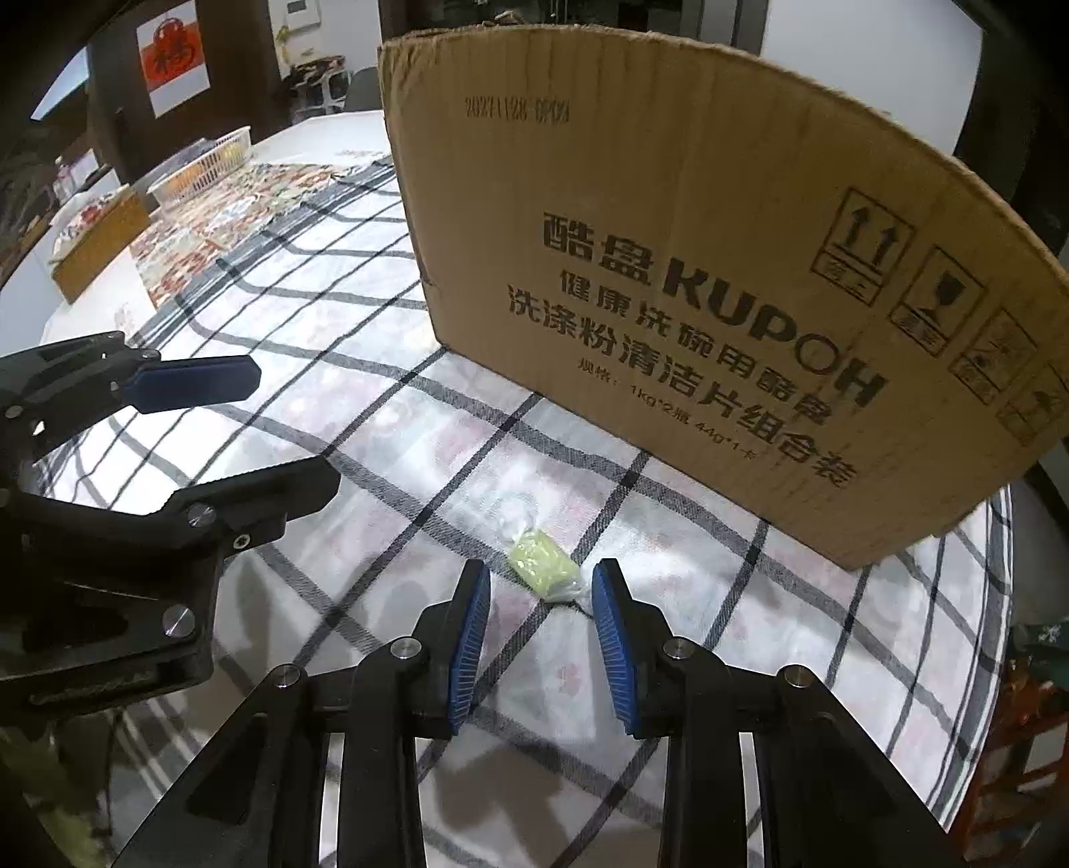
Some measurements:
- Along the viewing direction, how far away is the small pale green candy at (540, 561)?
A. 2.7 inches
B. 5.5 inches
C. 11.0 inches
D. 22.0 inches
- B
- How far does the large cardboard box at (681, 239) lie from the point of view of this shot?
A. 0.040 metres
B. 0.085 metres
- B
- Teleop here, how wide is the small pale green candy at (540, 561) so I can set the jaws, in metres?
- 0.023 metres
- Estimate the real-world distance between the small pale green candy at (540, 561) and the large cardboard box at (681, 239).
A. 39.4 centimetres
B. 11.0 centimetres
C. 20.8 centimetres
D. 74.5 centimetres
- B
